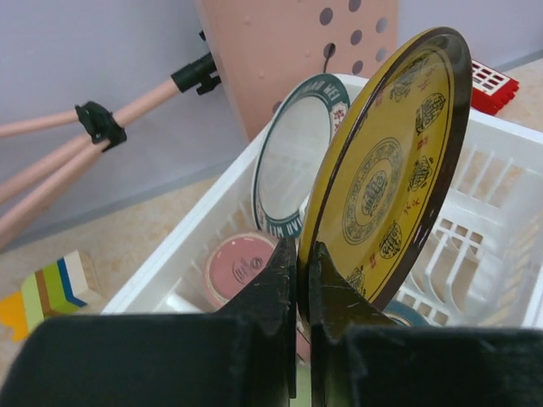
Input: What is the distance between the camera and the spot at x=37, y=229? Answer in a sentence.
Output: The estimated depth of the spot at x=37, y=229 from the camera is 0.548 meters.
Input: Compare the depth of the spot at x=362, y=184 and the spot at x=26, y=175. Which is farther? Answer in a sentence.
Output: Of the spot at x=362, y=184 and the spot at x=26, y=175, the one farther from the camera is the spot at x=26, y=175.
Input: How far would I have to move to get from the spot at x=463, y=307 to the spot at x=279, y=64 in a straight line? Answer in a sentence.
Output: A straight line from the spot at x=463, y=307 to the spot at x=279, y=64 would be 0.358 meters long.
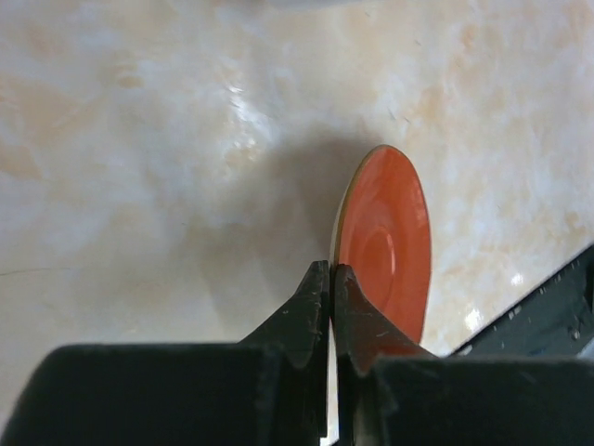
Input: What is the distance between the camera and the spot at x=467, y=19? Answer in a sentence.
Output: The estimated depth of the spot at x=467, y=19 from the camera is 0.218 meters.
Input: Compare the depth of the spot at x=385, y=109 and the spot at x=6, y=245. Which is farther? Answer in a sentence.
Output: Of the spot at x=385, y=109 and the spot at x=6, y=245, the one farther from the camera is the spot at x=385, y=109.
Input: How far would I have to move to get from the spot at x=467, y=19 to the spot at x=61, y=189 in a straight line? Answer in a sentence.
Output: A straight line from the spot at x=467, y=19 to the spot at x=61, y=189 would be 0.218 meters long.
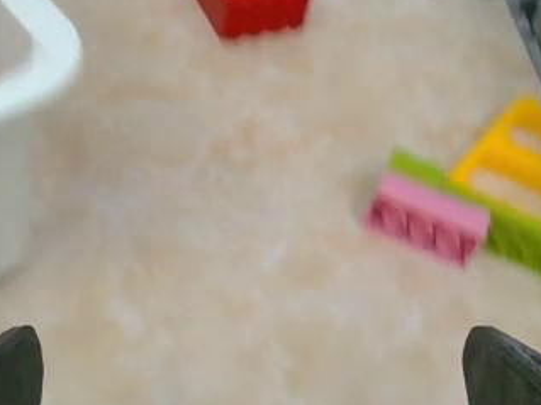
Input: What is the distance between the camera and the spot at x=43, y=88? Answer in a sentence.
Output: The estimated depth of the spot at x=43, y=88 from the camera is 0.252 meters.
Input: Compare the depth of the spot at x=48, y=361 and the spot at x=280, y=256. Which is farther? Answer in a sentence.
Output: Of the spot at x=48, y=361 and the spot at x=280, y=256, the one farther from the camera is the spot at x=280, y=256.
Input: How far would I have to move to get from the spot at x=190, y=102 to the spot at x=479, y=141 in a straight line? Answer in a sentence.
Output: A straight line from the spot at x=190, y=102 to the spot at x=479, y=141 would be 0.184 meters long.
